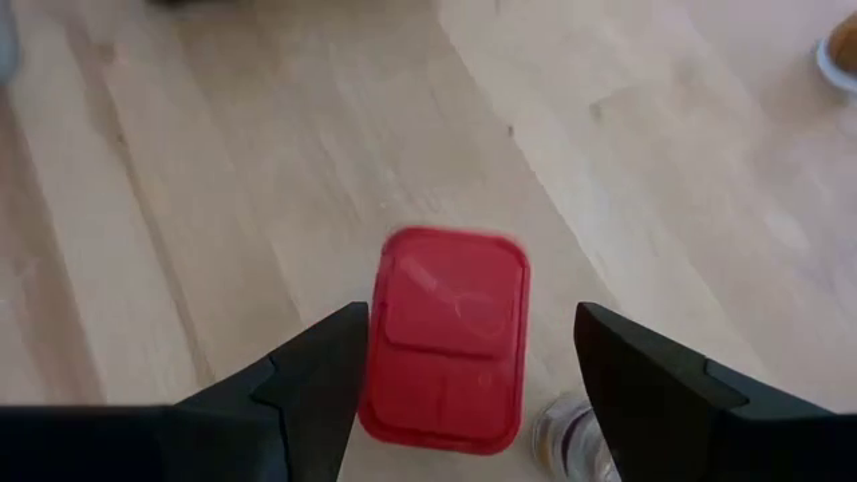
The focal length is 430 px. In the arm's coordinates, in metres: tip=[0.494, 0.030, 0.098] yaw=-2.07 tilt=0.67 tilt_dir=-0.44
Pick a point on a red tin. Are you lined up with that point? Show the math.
Red tin: at (446, 335)
Spot straight below the gripper: (469, 325)
Error right in the image ≈ -0.007 m
Error up in the image ≈ -0.002 m
Image right, in the arm's axes = (cos(yaw), sin(yaw)) = (cos(-2.07), sin(-2.07)) = (-0.479, -0.878)
Image up, in the arm's axes = (-sin(yaw), cos(yaw)) = (0.878, -0.479)
Move = error right × image right + error up × image up = -0.007 × (-0.479, -0.878) + (-0.002) × (0.878, -0.479) = (0.002, 0.007) m
New position = tip + move = (0.494, 0.030) + (0.002, 0.007) = (0.496, 0.037) m
Distance to move = √(0.002² + 0.007²) = 0.007 m
Lined up (within 0.02 m)? 0.007 < 0.02, so yes
